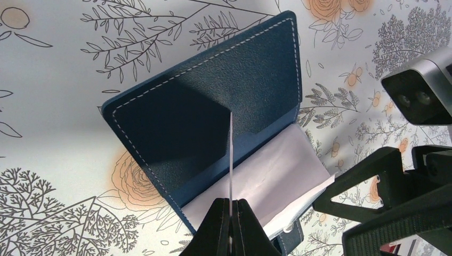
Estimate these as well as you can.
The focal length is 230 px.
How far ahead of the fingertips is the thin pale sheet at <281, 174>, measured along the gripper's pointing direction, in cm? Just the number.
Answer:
5.6
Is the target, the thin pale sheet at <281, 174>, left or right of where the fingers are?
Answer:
right
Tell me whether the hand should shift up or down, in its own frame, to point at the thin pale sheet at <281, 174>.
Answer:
down
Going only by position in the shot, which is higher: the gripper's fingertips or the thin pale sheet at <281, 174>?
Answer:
the thin pale sheet at <281, 174>
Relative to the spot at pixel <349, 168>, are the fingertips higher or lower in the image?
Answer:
lower
